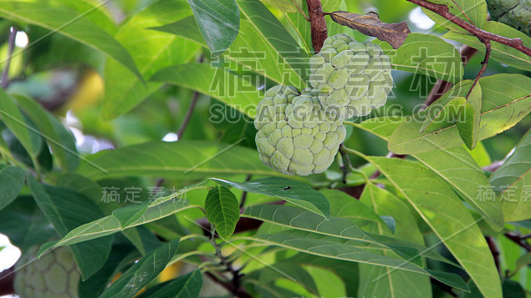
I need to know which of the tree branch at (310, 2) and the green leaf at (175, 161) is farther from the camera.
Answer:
green leaf
